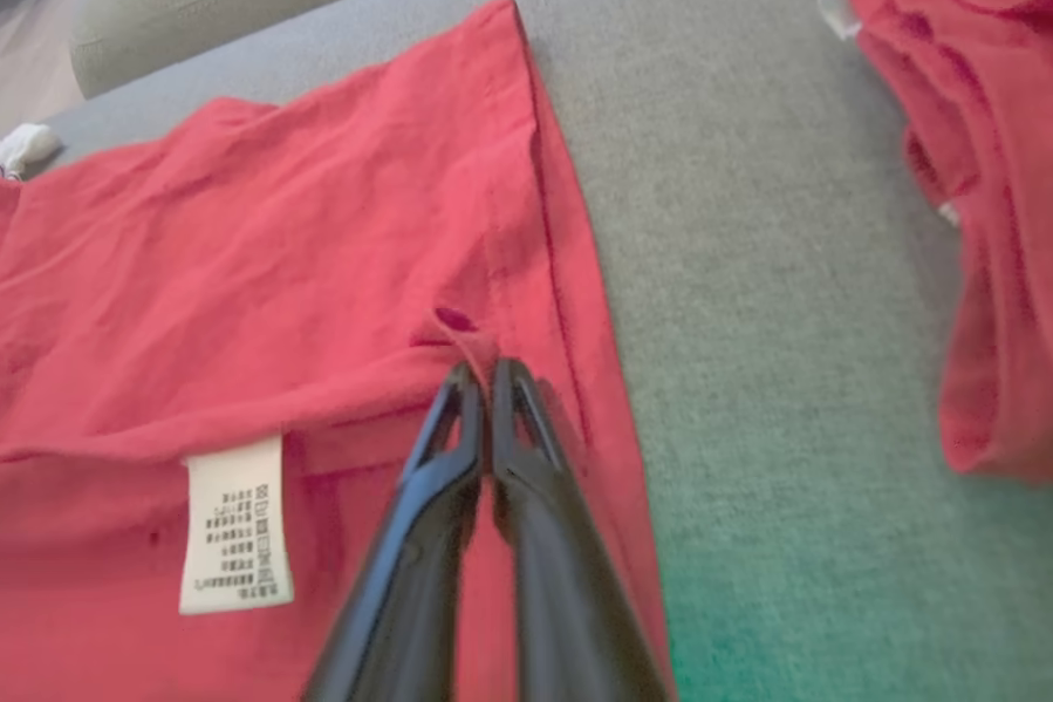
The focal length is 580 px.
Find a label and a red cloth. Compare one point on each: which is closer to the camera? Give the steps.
Label: at (236, 577), depth ≈ 11.0 cm
Red cloth: at (189, 299), depth ≈ 18.0 cm
Compare the depths: 11.0 < 18.0
Closer to the camera: label
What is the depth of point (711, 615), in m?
0.112
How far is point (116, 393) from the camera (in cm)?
17.0
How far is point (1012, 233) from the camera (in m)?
0.087
